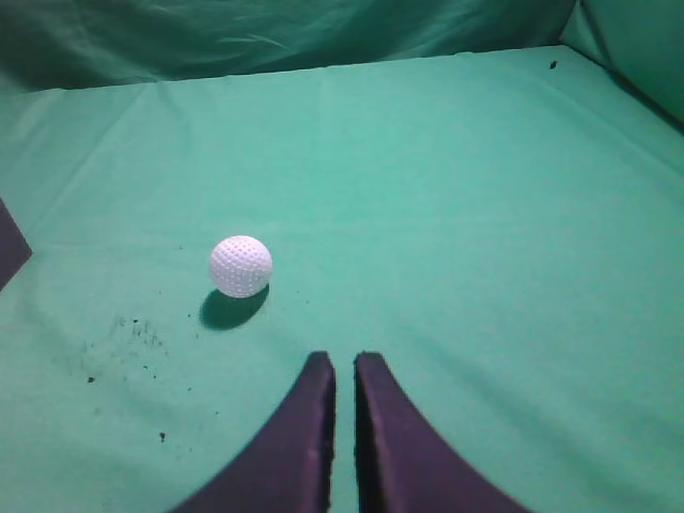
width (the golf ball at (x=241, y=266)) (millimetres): 40
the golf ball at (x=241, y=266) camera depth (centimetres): 32
